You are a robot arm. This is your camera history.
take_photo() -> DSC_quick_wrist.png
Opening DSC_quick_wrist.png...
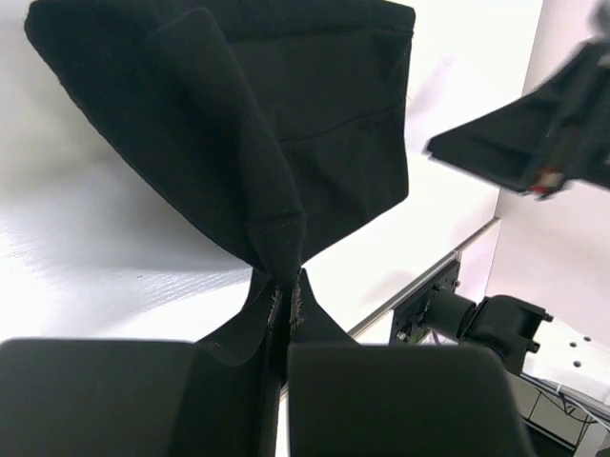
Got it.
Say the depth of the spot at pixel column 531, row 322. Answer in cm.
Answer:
44.8 cm
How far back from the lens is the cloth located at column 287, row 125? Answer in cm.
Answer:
25.2 cm
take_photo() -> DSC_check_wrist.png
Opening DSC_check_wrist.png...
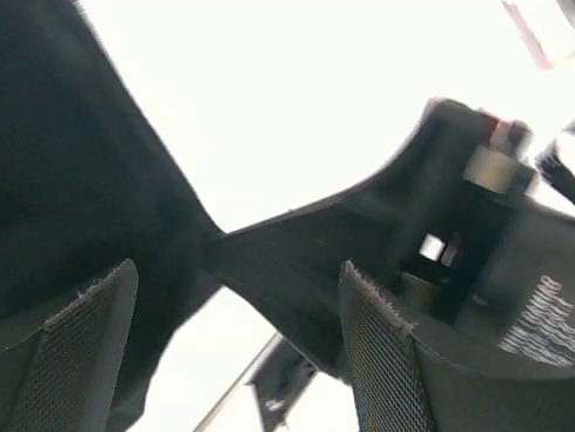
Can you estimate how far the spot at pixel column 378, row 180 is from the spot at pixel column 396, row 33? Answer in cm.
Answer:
30.2 cm
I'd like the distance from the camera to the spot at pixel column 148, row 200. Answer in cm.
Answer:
20.6 cm
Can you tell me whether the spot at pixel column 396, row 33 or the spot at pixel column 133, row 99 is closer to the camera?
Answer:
the spot at pixel column 133, row 99
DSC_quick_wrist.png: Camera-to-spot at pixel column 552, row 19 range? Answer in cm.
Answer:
56.7 cm
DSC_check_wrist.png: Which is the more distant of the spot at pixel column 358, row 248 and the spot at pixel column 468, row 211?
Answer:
the spot at pixel column 358, row 248
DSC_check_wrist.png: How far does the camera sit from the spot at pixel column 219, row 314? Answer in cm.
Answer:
31.3 cm
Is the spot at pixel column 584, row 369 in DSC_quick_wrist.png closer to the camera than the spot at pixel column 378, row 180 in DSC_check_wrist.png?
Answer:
nope
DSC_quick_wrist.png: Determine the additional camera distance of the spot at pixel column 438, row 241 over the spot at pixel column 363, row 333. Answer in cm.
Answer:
9.9 cm
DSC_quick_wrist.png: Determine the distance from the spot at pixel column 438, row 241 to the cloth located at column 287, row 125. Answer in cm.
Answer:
35.3 cm
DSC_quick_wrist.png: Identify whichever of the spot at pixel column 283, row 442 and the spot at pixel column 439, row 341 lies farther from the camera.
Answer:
the spot at pixel column 439, row 341
